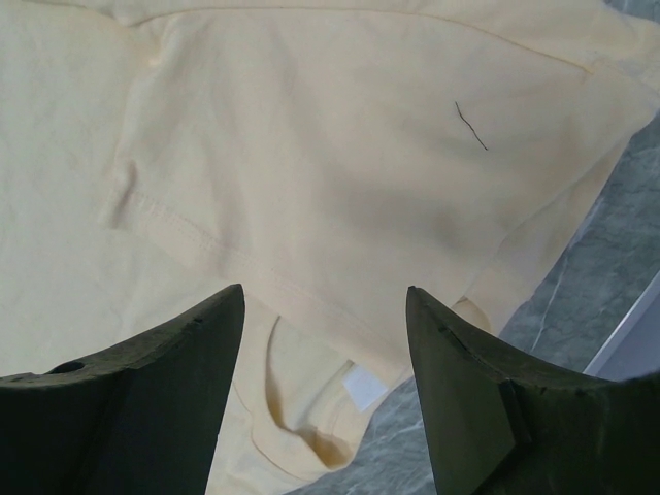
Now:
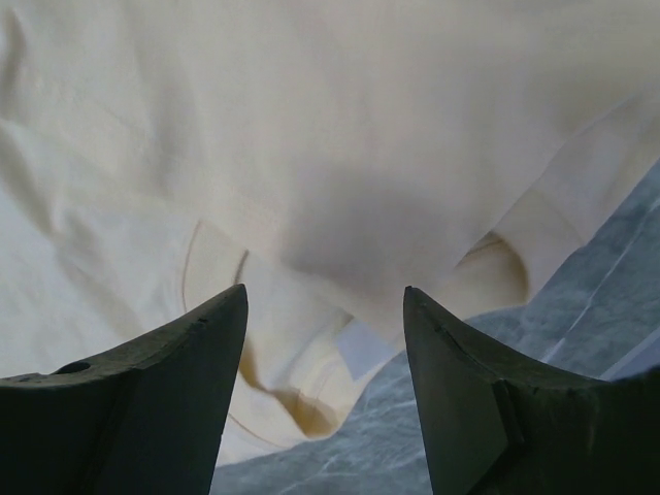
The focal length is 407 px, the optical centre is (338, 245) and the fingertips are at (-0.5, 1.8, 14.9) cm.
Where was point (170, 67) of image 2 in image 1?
[230, 190]
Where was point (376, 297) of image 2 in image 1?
[375, 346]
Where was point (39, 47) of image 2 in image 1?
[146, 181]
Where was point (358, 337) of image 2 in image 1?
[361, 375]
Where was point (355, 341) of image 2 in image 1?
[358, 379]
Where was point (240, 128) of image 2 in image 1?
[276, 228]
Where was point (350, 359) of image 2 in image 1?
[355, 394]
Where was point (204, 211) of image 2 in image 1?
[249, 287]
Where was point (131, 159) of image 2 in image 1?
[201, 253]
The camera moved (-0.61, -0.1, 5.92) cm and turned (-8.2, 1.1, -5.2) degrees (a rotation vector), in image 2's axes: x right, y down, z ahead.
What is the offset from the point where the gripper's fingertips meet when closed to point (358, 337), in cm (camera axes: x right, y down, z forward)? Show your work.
In image 1: (361, 375)
Lens distortion: small
Without the rotation = (361, 375) rotated by (8.2, -1.1, 5.2) degrees = (344, 314)
Parallax in y = 314 - 337 = -23 px
Pixels from centre = 314 - 245 = 69 px
Depth = (focal length × move down - pixels from centre × move ahead) / parallax = (407 × (-0.1) - 69 × 5.92) / (-23) = (-40.7 - 408.48) / (-23) = -449.18 / (-23) = 19.5 cm
Right of the camera = (x - centre x) × depth / focal length = (358 - 338) × 19.5 / 407 = 1.0 cm
Down from the camera = (y - centre y) × depth / focal length = (337 - 245) × 19.5 / 407 = 4.4 cm
Offset = (right, down, depth) - fingertips = (1.0, 4.4, 19.5) - (-0.5, 1.8, 14.9) = (1.5, 2.6, 4.6) cm
Between the fingers? no
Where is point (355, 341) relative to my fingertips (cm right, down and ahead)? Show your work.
In image 1: (358, 379)
Lens distortion: small
Without the rotation = (358, 379) rotated by (8.2, -1.1, 5.2) degrees = (340, 318)
Parallax in y = 318 - 341 = -23 px
Pixels from centre = 318 - 245 = 73 px
Depth = (focal length × move down - pixels from centre × move ahead) / parallax = (407 × (-0.1) - 73 × 5.92) / (-23) = (-40.7 - 432.16) / (-23) = -472.86 / (-23) = 20.6 cm
Right of the camera = (x - centre x) × depth / focal length = (355 - 338) × 20.6 / 407 = 0.9 cm
Down from the camera = (y - centre y) × depth / focal length = (341 - 245) × 20.6 / 407 = 4.9 cm
Offset = (right, down, depth) - fingertips = (0.9, 4.9, 20.6) - (-0.5, 1.8, 14.9) = (1.4, 3.1, 5.7) cm
Between the fingers? no
